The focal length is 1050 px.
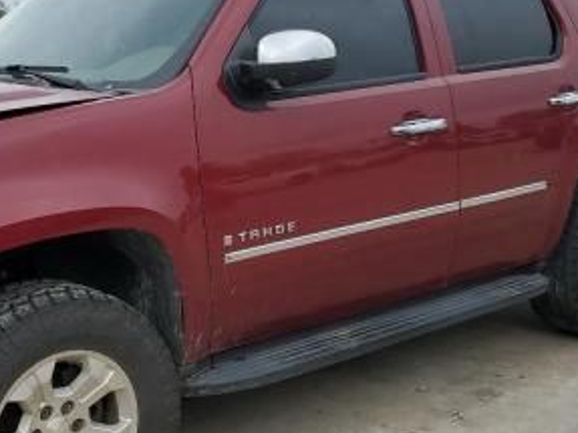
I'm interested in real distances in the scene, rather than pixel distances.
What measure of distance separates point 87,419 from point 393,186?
1445mm

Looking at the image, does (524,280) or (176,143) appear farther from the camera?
(524,280)

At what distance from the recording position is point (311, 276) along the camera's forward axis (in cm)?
363

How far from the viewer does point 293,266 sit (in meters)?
3.55

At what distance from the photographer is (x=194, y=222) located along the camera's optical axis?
3.23m

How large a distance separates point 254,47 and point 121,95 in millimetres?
535

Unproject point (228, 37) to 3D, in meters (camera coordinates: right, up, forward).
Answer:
(-0.20, 0.58, 3.44)

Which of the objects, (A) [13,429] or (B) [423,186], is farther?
(B) [423,186]

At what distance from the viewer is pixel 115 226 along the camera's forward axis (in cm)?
304

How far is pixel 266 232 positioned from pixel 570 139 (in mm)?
1767

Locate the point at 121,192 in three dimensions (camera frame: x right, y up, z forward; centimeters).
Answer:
(-49, 7, 303)

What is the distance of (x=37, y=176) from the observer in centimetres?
287

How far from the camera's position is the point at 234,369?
3441mm

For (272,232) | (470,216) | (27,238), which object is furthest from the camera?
(470,216)

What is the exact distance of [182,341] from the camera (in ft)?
10.9

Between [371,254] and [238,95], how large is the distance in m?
0.82

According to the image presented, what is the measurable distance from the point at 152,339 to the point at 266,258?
0.54 m

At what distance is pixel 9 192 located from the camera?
2.79 metres

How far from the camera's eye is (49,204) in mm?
2865

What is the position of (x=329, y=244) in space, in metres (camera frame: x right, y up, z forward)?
(0.14, -0.10, 3.64)

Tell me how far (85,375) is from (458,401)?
1842 millimetres

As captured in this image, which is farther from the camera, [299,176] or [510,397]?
[510,397]

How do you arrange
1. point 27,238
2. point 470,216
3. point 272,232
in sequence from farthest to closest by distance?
point 470,216, point 272,232, point 27,238
